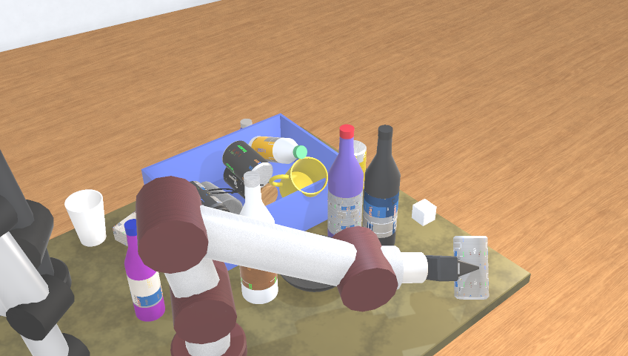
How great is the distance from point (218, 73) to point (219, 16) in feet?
2.50

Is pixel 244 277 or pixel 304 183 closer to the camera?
pixel 244 277

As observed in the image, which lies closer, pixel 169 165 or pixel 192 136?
pixel 169 165

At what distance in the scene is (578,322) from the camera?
238.1cm

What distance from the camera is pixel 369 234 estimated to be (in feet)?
4.34

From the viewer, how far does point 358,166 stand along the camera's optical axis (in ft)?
4.83

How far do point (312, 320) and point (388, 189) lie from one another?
312 mm

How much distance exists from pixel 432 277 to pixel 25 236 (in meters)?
0.78

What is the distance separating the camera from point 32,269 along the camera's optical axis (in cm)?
106.8

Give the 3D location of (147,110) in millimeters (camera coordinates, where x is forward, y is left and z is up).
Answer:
(3533, 839, 342)

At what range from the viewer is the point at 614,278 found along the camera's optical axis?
2551 mm

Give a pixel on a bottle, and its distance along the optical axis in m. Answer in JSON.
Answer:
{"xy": [142, 280], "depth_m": 1.343}

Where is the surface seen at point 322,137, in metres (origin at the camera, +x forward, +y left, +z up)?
(3.318, -0.040, 0.191)

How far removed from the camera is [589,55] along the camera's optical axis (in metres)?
3.98

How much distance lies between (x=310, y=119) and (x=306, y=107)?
11.6cm

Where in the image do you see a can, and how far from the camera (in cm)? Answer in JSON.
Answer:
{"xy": [475, 256], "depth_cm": 134.1}

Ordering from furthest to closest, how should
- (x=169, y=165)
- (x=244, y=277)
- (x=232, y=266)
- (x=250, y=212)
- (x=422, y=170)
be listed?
(x=422, y=170)
(x=169, y=165)
(x=232, y=266)
(x=244, y=277)
(x=250, y=212)

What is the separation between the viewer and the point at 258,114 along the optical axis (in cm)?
349.1

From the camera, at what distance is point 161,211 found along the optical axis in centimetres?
107.9
